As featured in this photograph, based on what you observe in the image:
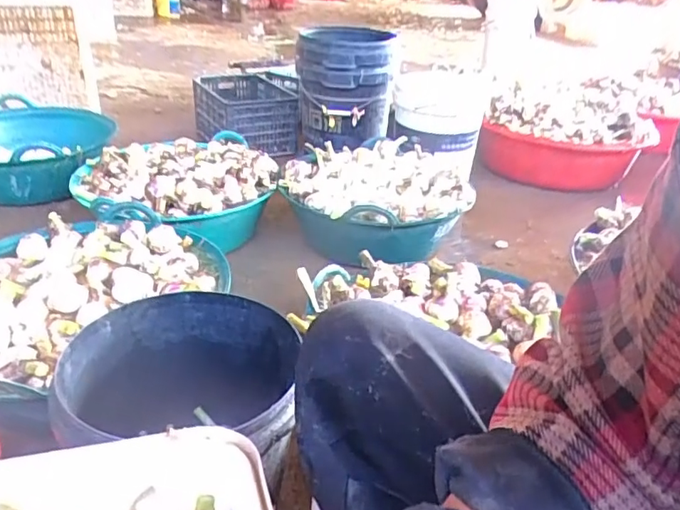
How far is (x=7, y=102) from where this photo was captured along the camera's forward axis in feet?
6.346

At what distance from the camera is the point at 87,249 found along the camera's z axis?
110.6cm

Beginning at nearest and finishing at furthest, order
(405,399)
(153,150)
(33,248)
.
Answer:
(405,399) → (33,248) → (153,150)

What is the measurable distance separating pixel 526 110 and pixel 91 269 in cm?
167.7

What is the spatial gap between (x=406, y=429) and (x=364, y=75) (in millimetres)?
1606

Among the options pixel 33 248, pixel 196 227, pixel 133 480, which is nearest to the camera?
pixel 133 480

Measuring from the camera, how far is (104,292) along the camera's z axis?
992 mm

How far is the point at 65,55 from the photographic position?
2.003 meters

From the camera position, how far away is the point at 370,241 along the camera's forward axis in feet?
4.472

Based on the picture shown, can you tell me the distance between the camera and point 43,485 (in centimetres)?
44.5

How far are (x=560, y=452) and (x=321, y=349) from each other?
0.210 m

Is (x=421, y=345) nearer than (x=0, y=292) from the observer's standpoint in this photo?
Yes

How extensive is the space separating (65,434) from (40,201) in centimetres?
129.5

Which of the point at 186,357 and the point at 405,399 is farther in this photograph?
the point at 186,357

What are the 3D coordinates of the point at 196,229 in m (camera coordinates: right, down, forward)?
(-0.358, -0.063, 1.340)

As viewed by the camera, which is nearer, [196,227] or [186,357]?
[186,357]

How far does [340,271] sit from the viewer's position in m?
1.041

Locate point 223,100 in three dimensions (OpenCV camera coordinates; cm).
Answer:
(-44.9, -60.0, 207.4)

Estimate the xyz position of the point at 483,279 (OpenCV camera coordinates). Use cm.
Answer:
(28.4, 4.8, 105.8)

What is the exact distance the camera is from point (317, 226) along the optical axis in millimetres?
1322

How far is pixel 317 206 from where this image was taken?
1368mm

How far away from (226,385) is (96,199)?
0.671 meters

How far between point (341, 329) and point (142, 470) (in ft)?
0.697
